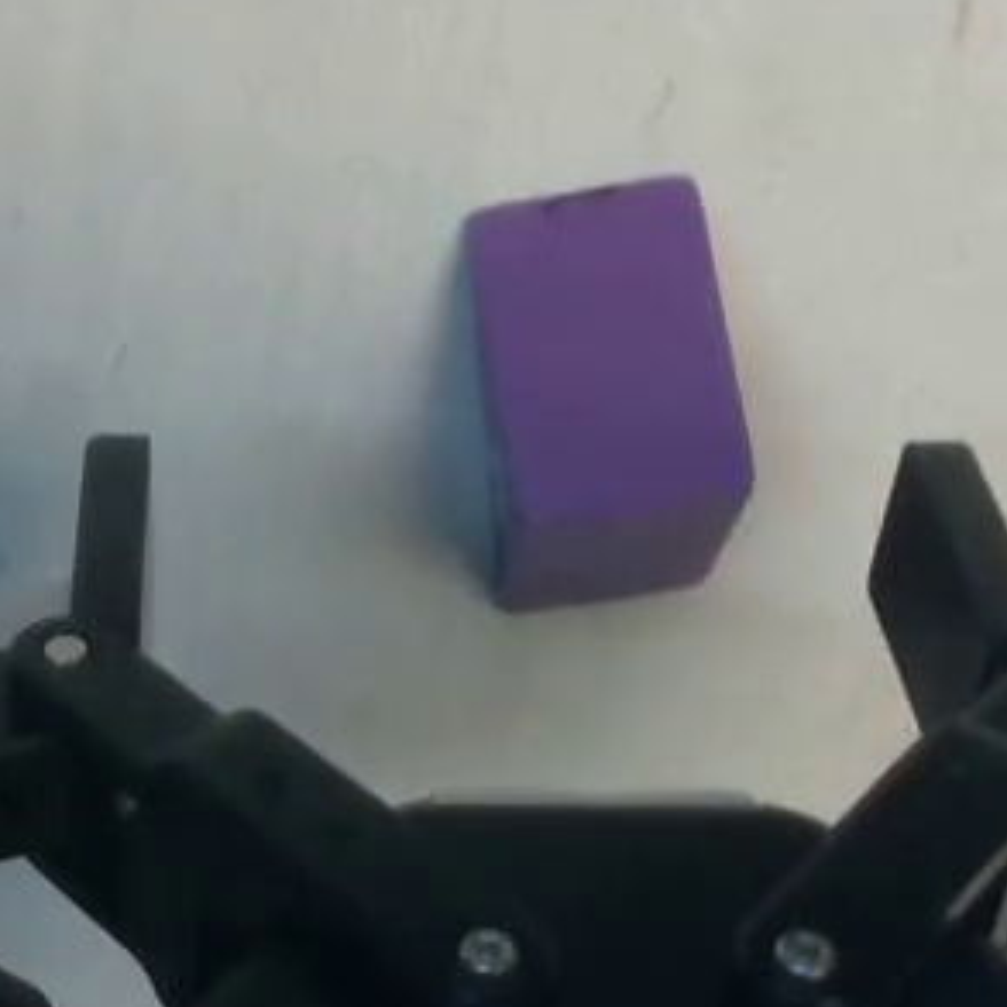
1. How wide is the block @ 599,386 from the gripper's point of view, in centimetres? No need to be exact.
To fit around the block @ 599,386, the fingers should spread 3 cm.
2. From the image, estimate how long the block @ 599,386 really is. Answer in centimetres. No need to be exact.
The span of the block @ 599,386 along its longest direction is 6 cm.
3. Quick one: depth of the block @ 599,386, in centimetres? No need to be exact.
The block @ 599,386 is at a depth of 25 cm.
